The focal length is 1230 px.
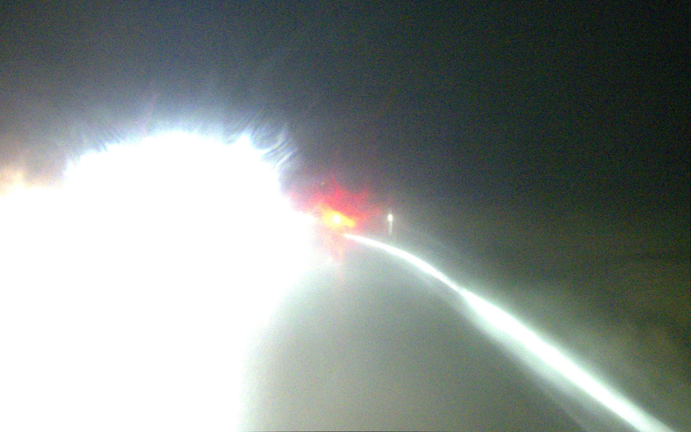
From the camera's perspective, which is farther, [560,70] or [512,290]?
[560,70]

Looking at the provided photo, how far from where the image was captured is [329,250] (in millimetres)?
25070

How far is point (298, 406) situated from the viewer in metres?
9.19

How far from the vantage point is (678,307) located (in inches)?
580

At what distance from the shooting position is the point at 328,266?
986 inches

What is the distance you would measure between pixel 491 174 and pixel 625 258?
19.5m

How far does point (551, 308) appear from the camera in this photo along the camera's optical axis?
556 inches

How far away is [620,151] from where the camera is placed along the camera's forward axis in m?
29.4

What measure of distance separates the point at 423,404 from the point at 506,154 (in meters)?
33.9

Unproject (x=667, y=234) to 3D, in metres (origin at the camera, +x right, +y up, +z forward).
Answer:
(6.54, -0.45, 24.86)

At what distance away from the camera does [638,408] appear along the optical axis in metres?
8.51

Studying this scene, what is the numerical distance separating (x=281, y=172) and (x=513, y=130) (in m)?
19.1

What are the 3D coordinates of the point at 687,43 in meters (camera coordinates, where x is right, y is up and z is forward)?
(6.50, 3.16, 23.25)

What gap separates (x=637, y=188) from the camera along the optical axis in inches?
1155

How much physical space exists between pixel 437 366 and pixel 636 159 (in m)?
19.2

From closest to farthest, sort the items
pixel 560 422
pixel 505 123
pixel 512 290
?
pixel 560 422 → pixel 512 290 → pixel 505 123

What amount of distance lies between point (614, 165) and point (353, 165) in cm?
1053

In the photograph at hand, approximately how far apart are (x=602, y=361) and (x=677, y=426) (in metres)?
2.50

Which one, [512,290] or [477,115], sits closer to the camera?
[512,290]

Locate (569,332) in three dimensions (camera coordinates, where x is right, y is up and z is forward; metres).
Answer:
(2.20, -1.16, 11.99)

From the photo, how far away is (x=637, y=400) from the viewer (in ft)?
28.2

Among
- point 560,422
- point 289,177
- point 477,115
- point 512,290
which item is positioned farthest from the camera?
point 477,115

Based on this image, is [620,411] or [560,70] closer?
[620,411]
